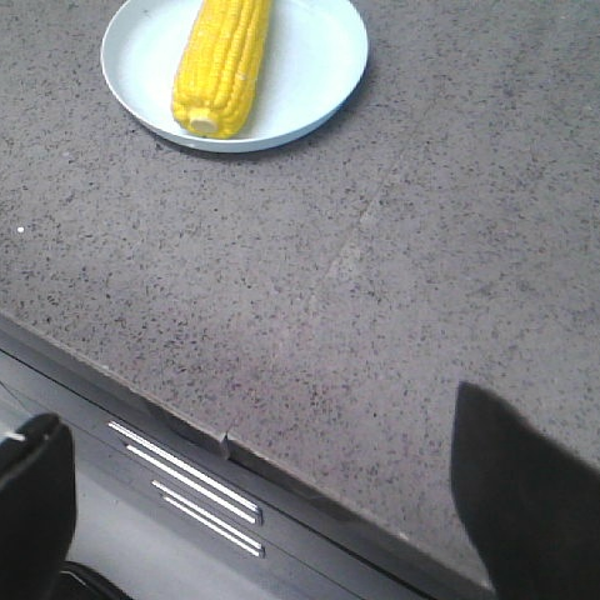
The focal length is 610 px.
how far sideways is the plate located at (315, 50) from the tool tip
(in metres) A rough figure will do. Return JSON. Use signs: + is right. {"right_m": 0.04}
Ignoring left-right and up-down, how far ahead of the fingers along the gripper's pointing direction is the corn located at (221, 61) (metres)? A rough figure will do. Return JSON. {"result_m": 0.31}
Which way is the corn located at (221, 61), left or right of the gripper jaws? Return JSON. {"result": "left"}
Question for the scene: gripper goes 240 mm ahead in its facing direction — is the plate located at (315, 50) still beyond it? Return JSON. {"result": true}
